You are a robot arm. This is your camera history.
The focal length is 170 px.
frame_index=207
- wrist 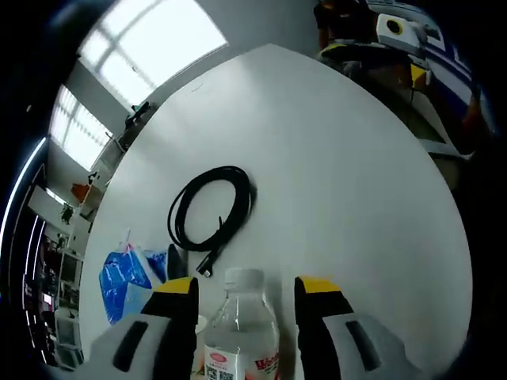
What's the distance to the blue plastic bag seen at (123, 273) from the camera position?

6 in

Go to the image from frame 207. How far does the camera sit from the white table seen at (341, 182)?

7 in

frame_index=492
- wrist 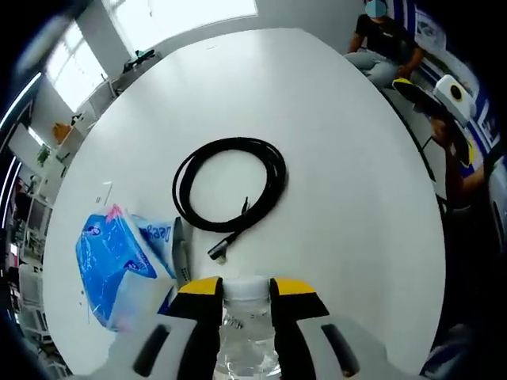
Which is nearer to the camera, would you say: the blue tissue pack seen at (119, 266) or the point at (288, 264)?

the blue tissue pack seen at (119, 266)

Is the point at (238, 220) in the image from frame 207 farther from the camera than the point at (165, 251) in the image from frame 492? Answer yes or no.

yes

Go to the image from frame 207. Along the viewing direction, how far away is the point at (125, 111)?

70 in

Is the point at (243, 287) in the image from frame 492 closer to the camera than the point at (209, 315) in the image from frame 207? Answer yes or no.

yes

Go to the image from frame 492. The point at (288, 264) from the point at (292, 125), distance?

7 in

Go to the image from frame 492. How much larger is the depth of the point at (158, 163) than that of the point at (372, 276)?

5 in

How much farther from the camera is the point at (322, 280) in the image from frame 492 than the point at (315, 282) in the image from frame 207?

2 in

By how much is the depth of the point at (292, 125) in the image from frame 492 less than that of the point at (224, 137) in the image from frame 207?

4 in

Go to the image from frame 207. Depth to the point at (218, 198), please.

9 in

